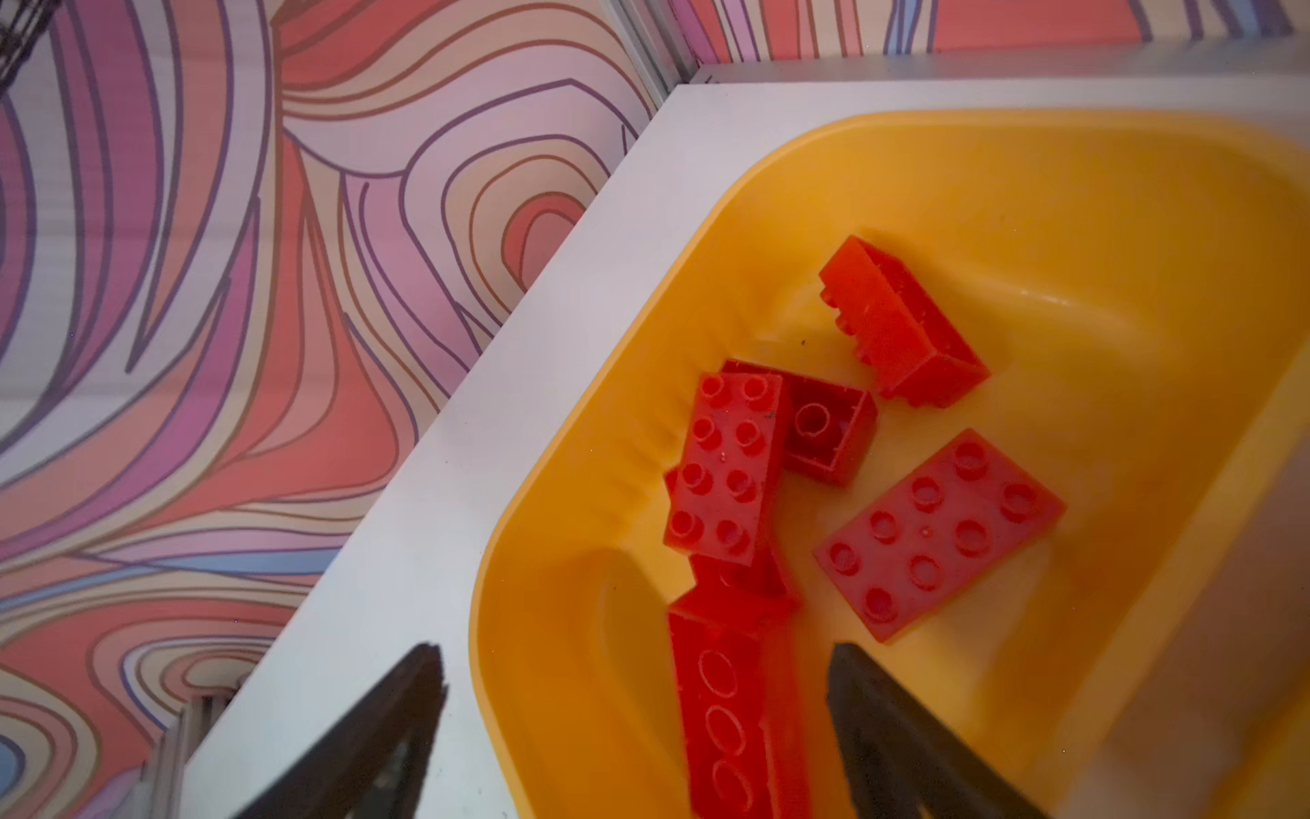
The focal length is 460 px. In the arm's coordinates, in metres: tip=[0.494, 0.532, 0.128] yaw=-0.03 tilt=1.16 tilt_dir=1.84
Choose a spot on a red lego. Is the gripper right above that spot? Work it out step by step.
Red lego: at (971, 507)
Going straight down, the gripper lands at: (732, 690)
Error right in the picture ≈ 0.074 m
Error up in the picture ≈ 0.042 m
Picture right, in the arm's axes = (cos(yaw), sin(yaw)) = (cos(-0.03), sin(-0.03)) = (1.000, -0.030)
Picture up, in the arm's axes = (-sin(yaw), cos(yaw)) = (0.030, 1.000)
Move = error right × picture right + error up × picture up = 0.074 × (1.000, -0.030) + 0.042 × (0.030, 1.000) = (0.075, 0.040) m
Target = tip + move = (0.494, 0.532) + (0.075, 0.040) = (0.569, 0.572) m
Length of the move = √(0.075² + 0.040²) = 0.085 m
Lined up (within 0.02 m)? 0.085 ≥ 0.02, so no
